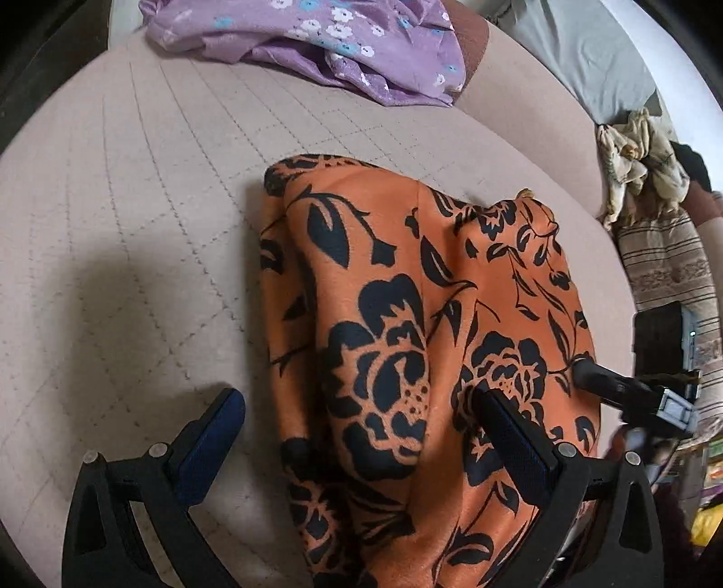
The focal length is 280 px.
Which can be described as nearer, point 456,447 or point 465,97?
point 456,447

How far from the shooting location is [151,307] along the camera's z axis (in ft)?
0.343

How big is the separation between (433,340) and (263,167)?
15.0cm

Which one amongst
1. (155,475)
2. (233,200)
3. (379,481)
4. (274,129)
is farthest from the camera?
(274,129)

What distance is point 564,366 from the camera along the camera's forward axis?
0.139 m

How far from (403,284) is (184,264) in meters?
0.107

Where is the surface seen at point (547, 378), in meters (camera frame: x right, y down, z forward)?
(0.106, 0.038, 0.128)

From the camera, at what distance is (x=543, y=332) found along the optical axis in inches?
5.59

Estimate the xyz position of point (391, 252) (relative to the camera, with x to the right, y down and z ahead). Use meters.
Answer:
(0.011, -0.021, 0.100)

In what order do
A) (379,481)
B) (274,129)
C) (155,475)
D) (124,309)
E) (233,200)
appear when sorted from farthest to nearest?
(274,129) > (233,200) > (124,309) > (379,481) > (155,475)

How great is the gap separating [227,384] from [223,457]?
3.5 cm

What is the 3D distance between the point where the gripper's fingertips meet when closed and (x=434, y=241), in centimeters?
8.0

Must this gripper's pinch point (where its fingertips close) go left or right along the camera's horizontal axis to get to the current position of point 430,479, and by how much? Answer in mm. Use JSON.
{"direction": "right", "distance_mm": 24}

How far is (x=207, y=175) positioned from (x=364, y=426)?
0.543 ft

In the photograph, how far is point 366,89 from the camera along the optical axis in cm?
23.4

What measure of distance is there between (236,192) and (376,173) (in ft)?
0.279

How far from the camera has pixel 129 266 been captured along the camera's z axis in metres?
0.104

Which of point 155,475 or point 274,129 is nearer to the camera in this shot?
point 155,475

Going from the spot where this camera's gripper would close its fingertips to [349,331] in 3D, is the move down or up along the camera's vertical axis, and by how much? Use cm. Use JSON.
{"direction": "up", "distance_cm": 2.9}

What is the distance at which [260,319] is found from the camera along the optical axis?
0.126 m

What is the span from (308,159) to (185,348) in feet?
0.356

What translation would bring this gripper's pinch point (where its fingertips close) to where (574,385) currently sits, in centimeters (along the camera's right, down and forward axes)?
(14.2, 1.5, 0.9)

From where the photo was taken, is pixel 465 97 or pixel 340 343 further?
pixel 465 97

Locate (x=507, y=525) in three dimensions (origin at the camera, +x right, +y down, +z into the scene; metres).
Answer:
(0.064, 0.094, 0.081)

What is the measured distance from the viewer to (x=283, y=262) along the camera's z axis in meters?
0.109

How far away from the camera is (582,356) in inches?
5.99

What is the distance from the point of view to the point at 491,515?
0.270 ft
